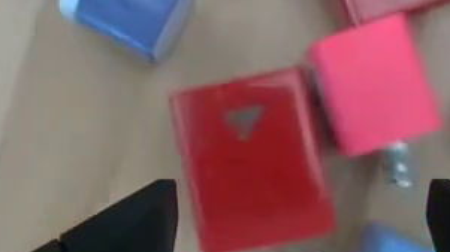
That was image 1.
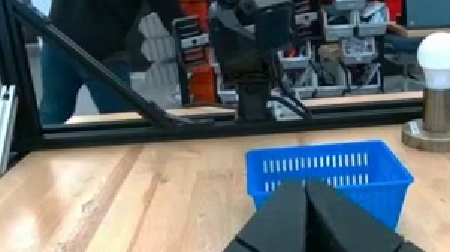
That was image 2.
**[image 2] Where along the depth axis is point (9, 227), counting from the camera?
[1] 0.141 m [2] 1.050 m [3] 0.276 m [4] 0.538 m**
4

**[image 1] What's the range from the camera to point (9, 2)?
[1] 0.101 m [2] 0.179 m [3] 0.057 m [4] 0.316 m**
2

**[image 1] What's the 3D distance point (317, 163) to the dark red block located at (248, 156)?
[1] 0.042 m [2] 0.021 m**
2

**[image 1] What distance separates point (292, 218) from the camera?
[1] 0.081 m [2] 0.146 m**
2

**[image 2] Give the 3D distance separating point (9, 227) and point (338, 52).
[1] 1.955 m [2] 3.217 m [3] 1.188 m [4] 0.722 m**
1

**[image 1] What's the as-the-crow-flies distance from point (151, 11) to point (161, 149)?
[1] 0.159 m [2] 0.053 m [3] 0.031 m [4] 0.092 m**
2

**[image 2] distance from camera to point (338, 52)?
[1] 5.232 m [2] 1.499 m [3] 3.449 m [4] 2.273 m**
4

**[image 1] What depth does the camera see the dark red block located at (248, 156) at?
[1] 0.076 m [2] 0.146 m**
2

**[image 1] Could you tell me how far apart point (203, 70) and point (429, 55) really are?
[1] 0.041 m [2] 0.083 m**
2

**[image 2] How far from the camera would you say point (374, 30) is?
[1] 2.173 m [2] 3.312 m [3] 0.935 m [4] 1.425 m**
1

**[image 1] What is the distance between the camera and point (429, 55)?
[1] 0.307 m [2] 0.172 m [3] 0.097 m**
2

